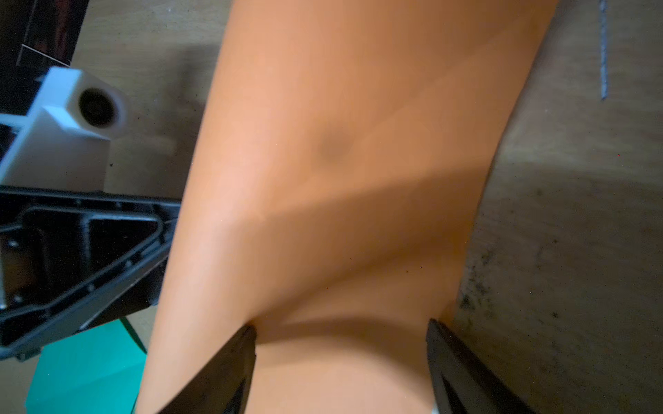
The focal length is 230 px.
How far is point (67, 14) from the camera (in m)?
0.424
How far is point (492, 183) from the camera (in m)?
0.095
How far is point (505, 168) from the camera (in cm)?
9.3
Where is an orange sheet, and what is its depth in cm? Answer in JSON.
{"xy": [364, 95], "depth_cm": 8.2}
